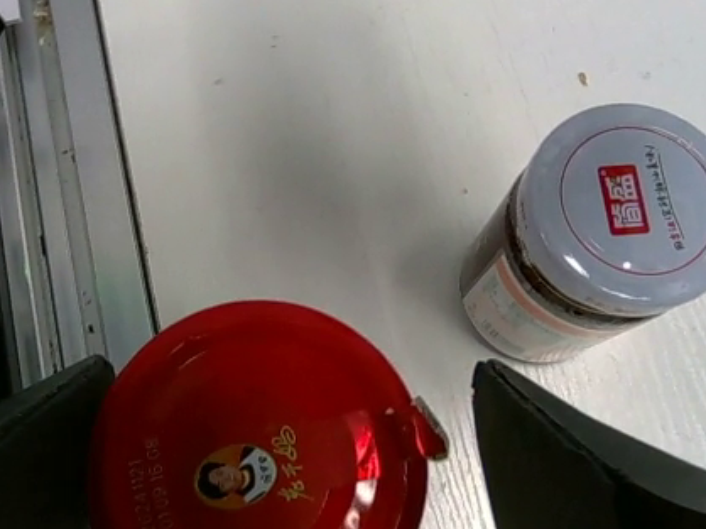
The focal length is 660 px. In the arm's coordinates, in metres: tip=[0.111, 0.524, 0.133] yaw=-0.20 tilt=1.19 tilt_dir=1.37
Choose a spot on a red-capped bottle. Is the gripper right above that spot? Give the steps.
Red-capped bottle: pixel (257, 474)
Where the gripper would land: (293, 374)
Error right in the image ~ -0.006 m
Error up in the image ~ -0.023 m
Image right, in the arm's axes = (cos(yaw), sin(yaw)) = (cos(-0.20), sin(-0.20)) = (0.980, -0.199)
Image up, in the arm's axes = (-sin(yaw), cos(yaw)) = (0.199, 0.980)
Move = error right * image right + error up * image up = -0.006 * (0.980, -0.199) + (-0.023) * (0.199, 0.980) = (-0.010, -0.021) m
Target = tip + move = (0.111, 0.524) + (-0.010, -0.021) = (0.101, 0.503) m
Distance to move = sqrt((-0.010)**2 + (-0.021)**2) = 0.023 m
Lined up (within 0.02 m)? 0.023 >= 0.02, so no
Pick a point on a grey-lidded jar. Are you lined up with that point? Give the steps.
Grey-lidded jar: pixel (608, 232)
Where the gripper would land: (293, 374)
Error right in the image ~ 0.084 m
Error up in the image ~ 0.044 m
Image right, in the arm's axes = (cos(yaw), sin(yaw)) = (cos(-0.20), sin(-0.20)) = (0.980, -0.199)
Image up, in the arm's axes = (-sin(yaw), cos(yaw)) = (0.199, 0.980)
Move = error right * image right + error up * image up = 0.084 * (0.980, -0.199) + 0.044 * (0.199, 0.980) = (0.091, 0.026) m
Target = tip + move = (0.111, 0.524) + (0.091, 0.026) = (0.202, 0.550) m
Distance to move = sqrt(0.091**2 + 0.026**2) = 0.095 m
Lined up (within 0.02 m)? 0.095 >= 0.02, so no
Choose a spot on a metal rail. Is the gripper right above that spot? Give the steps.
Metal rail: pixel (76, 173)
Where the gripper would land: (293, 374)
Error right in the image ~ -0.103 m
Error up in the image ~ 0.113 m
Image right, in the arm's axes = (cos(yaw), sin(yaw)) = (cos(-0.20), sin(-0.20)) = (0.980, -0.199)
Image up, in the arm's axes = (-sin(yaw), cos(yaw)) = (0.199, 0.980)
Move = error right * image right + error up * image up = -0.103 * (0.980, -0.199) + 0.113 * (0.199, 0.980) = (-0.078, 0.131) m
Target = tip + move = (0.111, 0.524) + (-0.078, 0.131) = (0.033, 0.655) m
Distance to move = sqrt((-0.078)**2 + 0.131**2) = 0.152 m
Lined up (within 0.02 m)? 0.152 >= 0.02, so no
